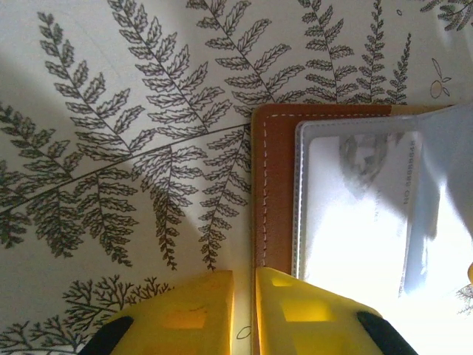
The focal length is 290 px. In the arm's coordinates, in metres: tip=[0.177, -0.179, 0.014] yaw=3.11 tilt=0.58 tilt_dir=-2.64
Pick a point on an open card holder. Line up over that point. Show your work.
Open card holder: pixel (275, 185)
Where the gripper would land: (240, 279)
Gap right in the picture: about 0.010 m
Gap up in the picture: about 0.032 m
Picture right, in the arm's axes = (cos(yaw), sin(yaw)) = (cos(3.11), sin(3.11)) = (-1.000, 0.032)
Picture up, in the arm's axes = (-sin(yaw), cos(yaw)) = (-0.032, -1.000)
Move = gap right * picture right + gap up * picture up = 0.010 * (-1.000, 0.032) + 0.032 * (-0.032, -1.000) = (-0.011, -0.032) m
Target = tip + move = (0.177, -0.179) + (-0.011, -0.032) = (0.166, -0.211) m
Length of the move = sqrt((-0.011)^2 + (-0.032)^2) = 0.034 m
Lined up before the move (within 0.02 m)? 0.034 >= 0.02, so no
